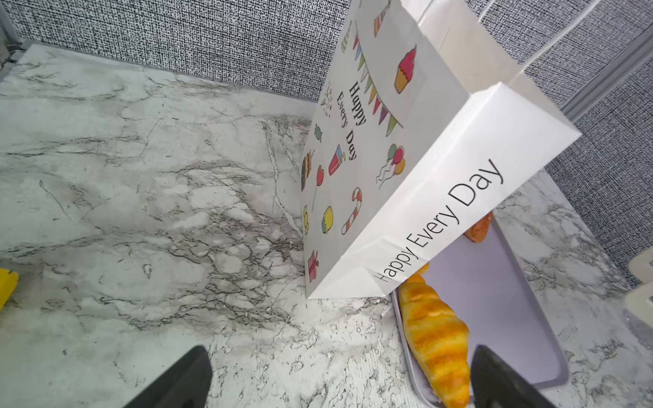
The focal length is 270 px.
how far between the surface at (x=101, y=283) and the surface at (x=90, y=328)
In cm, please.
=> 4 cm
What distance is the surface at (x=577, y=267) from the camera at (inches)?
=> 21 in
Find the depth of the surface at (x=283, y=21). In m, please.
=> 0.48 m
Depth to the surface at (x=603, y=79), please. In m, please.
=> 0.65 m
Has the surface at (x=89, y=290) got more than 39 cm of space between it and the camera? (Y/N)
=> N
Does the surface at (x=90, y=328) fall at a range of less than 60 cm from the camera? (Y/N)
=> Y
